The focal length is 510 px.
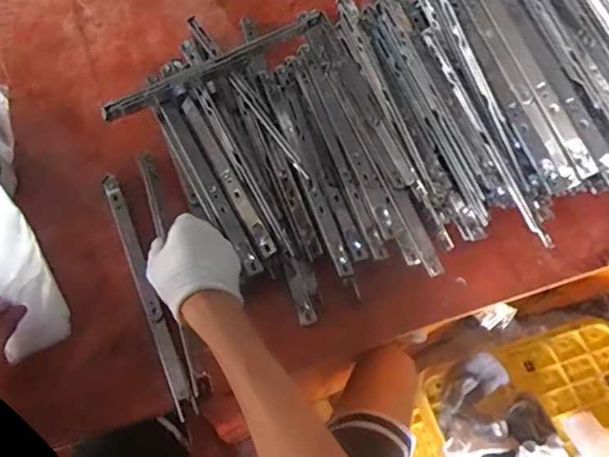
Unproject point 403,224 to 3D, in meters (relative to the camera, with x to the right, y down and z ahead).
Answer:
(0.115, -0.004, 0.609)

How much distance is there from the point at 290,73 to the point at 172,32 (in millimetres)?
194

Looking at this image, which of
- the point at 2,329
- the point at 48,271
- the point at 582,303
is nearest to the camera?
the point at 2,329

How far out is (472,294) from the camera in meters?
0.60

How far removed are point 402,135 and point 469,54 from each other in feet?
0.44

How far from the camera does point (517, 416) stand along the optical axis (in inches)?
34.10

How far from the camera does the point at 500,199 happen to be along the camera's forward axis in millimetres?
612

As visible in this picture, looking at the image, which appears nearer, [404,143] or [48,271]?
[48,271]

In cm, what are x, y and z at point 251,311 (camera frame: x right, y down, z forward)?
(-5.9, 9.2, 56.8)

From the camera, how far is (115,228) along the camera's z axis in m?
0.60

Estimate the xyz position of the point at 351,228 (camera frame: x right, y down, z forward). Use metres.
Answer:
(0.056, 0.000, 0.618)

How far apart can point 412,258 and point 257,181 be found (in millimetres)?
200

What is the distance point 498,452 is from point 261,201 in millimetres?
555

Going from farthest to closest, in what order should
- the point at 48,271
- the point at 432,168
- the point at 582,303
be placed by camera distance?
the point at 582,303, the point at 432,168, the point at 48,271

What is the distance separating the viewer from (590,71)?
60.5 centimetres

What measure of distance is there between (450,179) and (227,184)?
0.863 ft

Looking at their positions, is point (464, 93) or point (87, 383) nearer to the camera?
point (87, 383)

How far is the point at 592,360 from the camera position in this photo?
0.96m

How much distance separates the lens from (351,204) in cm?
62.7

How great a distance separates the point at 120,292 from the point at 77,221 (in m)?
0.11

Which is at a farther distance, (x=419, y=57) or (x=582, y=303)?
(x=582, y=303)

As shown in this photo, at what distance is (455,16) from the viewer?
0.66 metres

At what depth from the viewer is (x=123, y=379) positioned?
51.4 centimetres
